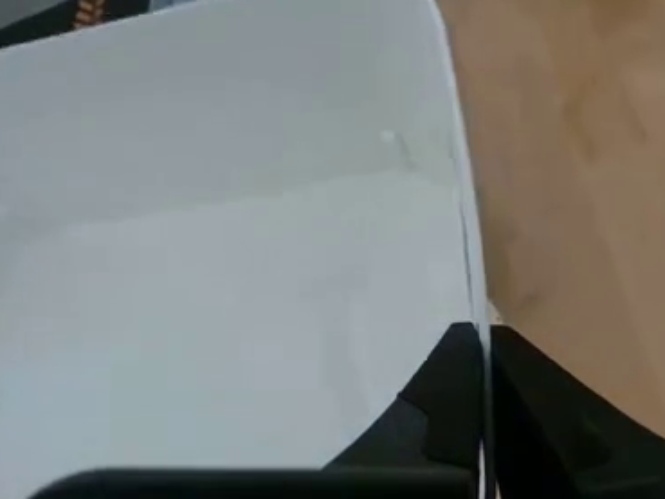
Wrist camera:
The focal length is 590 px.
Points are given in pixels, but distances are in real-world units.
Query: What's the length of the vector from the point at (599,105) to the point at (575,240)?
Result: 104 mm
Query: Could you estimate how far the point at (397,236) is from the camera?
Result: 195 mm
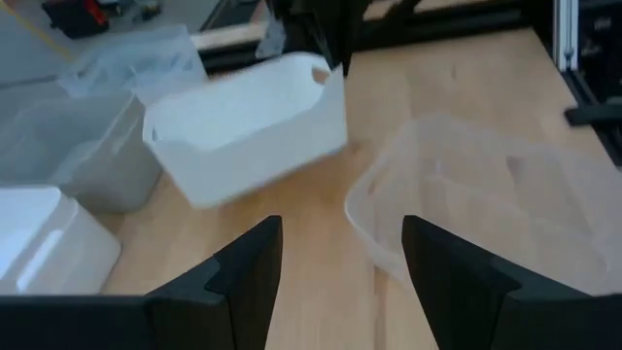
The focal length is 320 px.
Query: What's the length of the vector from the point at (427,291) to the point at (390,194)?
Result: 265 mm
Query: Could you estimate how far the point at (427,291) is from the camera?
Result: 88 mm
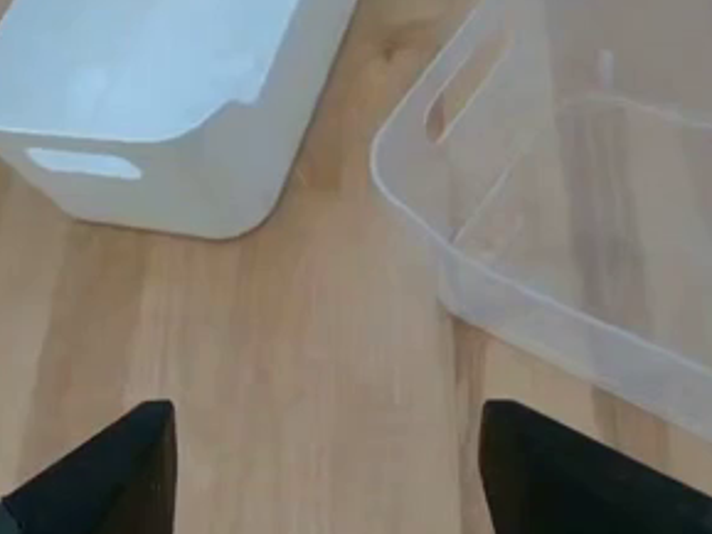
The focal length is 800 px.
Query: What's the length of the vector from the point at (353,97) to the point at (168,328)?
Result: 146 mm
Query: Could you estimate how far the point at (240,515) is from the camera?
Result: 299 mm
